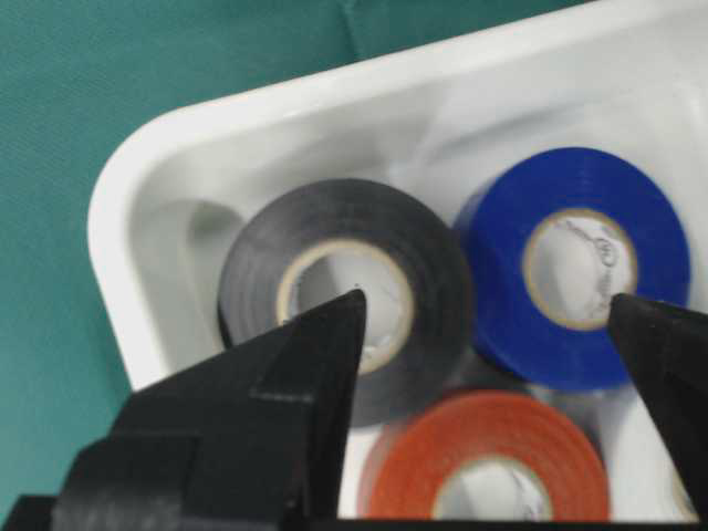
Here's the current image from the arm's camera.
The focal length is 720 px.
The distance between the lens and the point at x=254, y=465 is 3.0 inches.
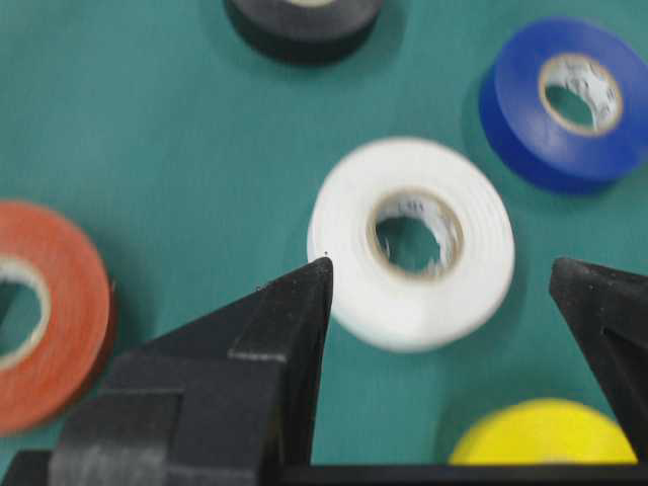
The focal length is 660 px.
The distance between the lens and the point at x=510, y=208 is 10.7 inches.
